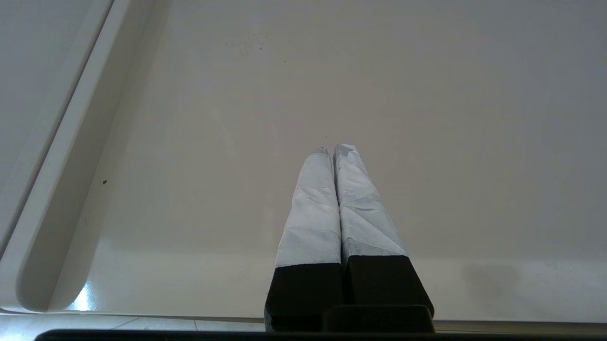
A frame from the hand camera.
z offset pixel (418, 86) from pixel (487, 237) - 6 centimetres
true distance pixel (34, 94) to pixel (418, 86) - 34 centimetres
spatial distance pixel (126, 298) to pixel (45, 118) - 15 centimetres
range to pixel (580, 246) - 22 centimetres
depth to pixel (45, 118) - 23 centimetres
